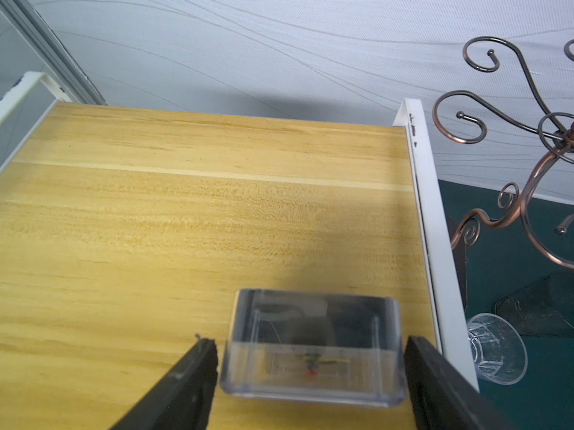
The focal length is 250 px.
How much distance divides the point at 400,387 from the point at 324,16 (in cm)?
43.6

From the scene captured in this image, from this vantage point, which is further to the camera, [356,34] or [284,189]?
[356,34]

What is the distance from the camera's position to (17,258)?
156mm

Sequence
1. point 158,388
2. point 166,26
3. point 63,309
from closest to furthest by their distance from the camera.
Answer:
point 158,388
point 63,309
point 166,26

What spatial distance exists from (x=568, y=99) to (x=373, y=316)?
544 mm

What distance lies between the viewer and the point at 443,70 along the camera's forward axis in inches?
15.25

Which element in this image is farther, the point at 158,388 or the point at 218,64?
the point at 218,64

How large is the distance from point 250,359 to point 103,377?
3.64 inches

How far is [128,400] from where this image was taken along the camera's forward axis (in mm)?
123

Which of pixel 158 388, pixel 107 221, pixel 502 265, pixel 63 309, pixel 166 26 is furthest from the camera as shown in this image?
pixel 502 265

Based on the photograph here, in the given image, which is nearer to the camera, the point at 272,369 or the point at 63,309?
the point at 272,369

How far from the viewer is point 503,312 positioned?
0.410 meters

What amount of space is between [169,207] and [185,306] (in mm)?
62

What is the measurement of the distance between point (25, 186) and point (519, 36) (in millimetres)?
553

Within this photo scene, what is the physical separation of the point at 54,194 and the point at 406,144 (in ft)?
0.809

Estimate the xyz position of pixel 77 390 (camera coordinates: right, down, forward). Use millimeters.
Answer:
(-98, 77, 126)

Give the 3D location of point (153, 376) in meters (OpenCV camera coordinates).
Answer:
(-0.064, 0.073, 0.127)

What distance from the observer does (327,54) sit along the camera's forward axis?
41.3 centimetres

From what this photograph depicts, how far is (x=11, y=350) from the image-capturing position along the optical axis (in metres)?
0.135

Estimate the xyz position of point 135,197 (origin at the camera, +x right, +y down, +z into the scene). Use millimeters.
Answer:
(-99, -11, 173)

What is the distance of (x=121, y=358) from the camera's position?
13.1cm

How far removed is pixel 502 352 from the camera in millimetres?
355

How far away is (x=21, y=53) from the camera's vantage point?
49.1 cm
